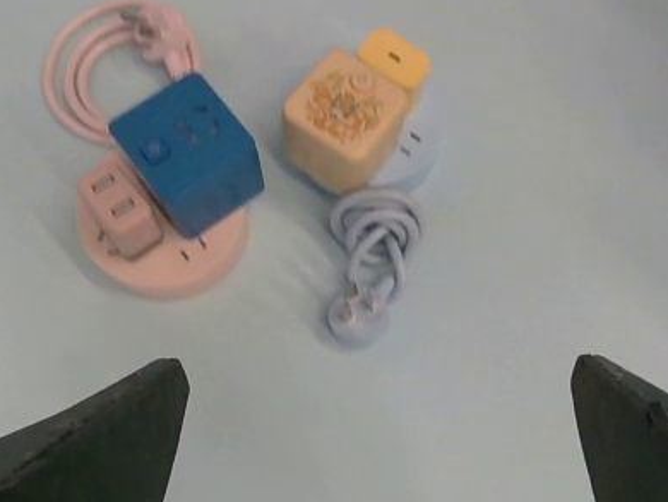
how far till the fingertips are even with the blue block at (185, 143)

Around 20.3 cm

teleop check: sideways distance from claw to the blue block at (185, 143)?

10.0 cm to the left

